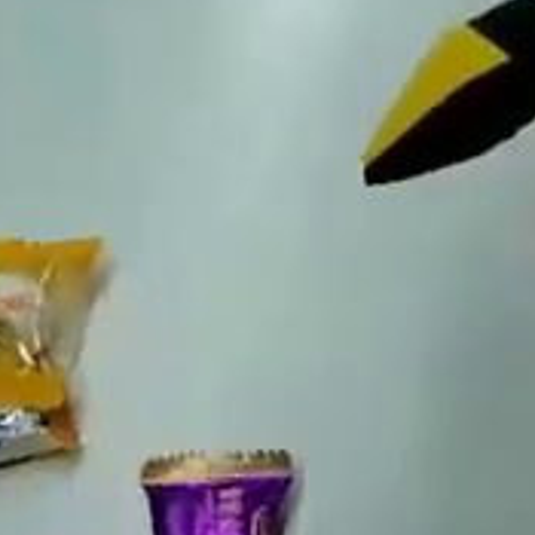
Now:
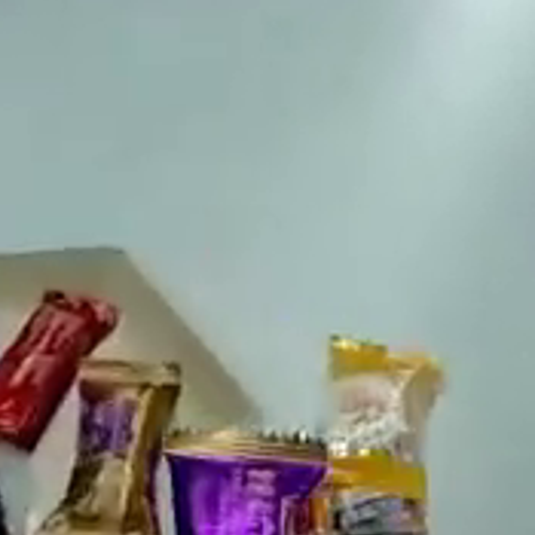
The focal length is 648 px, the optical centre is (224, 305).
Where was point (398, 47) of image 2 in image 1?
out of view
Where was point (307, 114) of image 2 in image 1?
[10, 34]
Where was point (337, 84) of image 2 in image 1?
out of view
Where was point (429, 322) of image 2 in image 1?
[104, 205]
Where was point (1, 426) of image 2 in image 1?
out of view
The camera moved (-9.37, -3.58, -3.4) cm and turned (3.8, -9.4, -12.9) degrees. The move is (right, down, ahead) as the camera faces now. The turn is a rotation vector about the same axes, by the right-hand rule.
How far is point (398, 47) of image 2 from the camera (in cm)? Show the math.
In image 1: out of view, so can't triangulate
Estimated depth ≈ 54.3 cm
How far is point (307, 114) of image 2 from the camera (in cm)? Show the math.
In image 1: (10, 34)
Lens distortion: too large to triangulate
Estimated depth ≈ 44.1 cm
